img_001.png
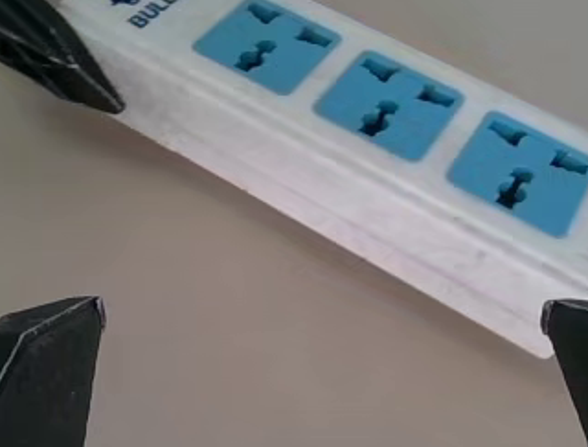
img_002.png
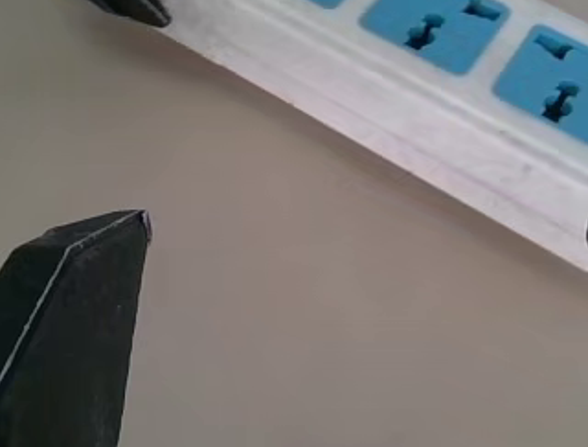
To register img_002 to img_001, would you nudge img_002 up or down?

Down.

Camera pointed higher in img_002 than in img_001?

No.

